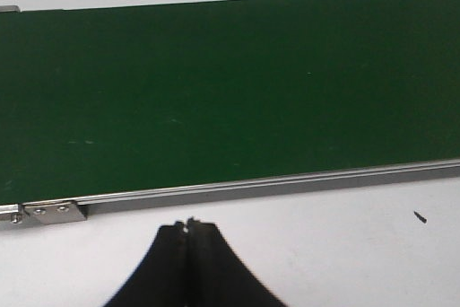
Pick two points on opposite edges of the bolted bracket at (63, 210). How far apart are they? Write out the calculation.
True size ≈ 4.5 cm
Endpoints: (28, 214), (86, 209)
Apparent size = √((86 - 28)² + (214 - 209)²) = 58 px
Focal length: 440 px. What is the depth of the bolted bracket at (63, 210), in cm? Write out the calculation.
Distance = focal length × true size / apparent size = 440 × 4.5 / 58 = 34.1 cm
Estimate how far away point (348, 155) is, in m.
0.322
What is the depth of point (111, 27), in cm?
34.1
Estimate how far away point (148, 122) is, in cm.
32.0
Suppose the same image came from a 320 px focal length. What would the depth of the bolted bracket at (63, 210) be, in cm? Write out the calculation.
Distance = focal length × true size / apparent size = 320 × 4.5 / 58 = 24.8 cm
